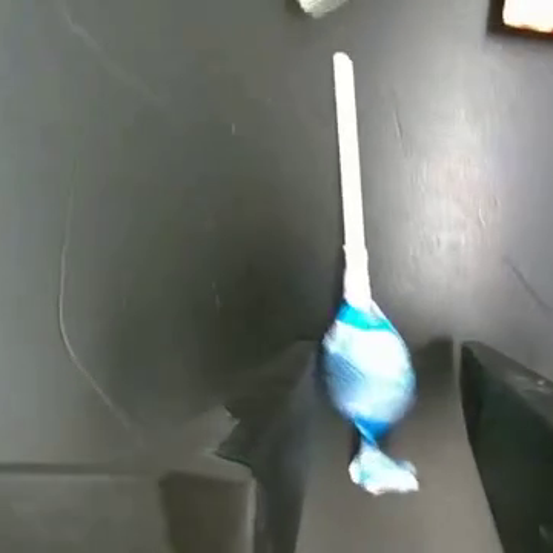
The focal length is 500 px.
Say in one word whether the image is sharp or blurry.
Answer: Blurry
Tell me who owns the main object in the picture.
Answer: Can't tell from the photo.
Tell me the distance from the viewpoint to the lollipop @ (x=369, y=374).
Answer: about 10.4 centimetres
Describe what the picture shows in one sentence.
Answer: A lollipop with a blue and white wrapper and a white stick lies on a dark surface, with dark gripper parts at the edge of the view.
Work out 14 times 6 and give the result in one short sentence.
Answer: 14 times 6 is 84.
